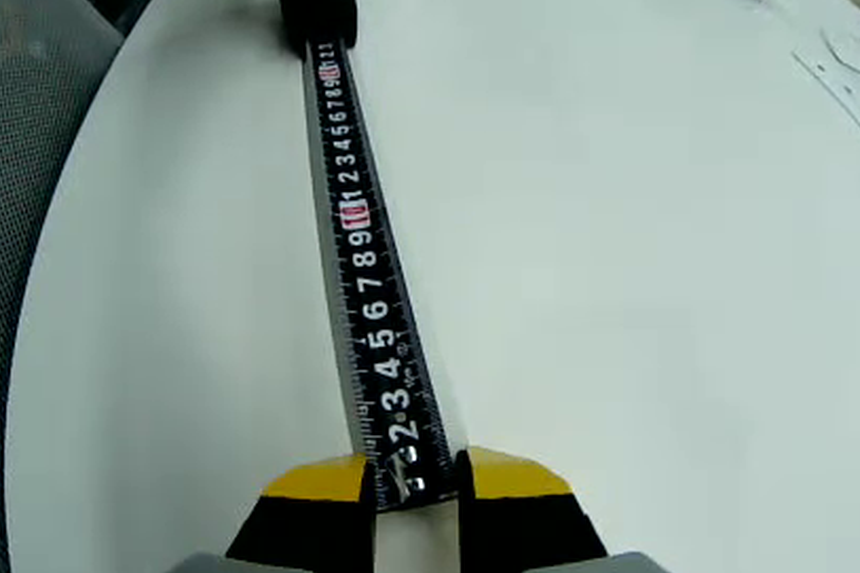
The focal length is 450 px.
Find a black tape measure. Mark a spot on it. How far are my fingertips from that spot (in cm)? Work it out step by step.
Where the fingertips would meet: pixel (417, 450), depth ≈ 12.5 cm
Black tape measure: pixel (383, 375), depth ≈ 13.3 cm
Forward = object depth - fingertip depth = 13.3 - 12.5 = 0.8 cm
Right of the fingertips ≈ -1.0 cm
Down from the fingertips ≈ -2.2 cm
Distance = √(forward² + right² + down²) = √(0.8² + (-1.0)² + (-2.2)²) = 2.5 cm
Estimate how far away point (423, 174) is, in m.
0.189
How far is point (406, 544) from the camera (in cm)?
11.0
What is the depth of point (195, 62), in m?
0.260
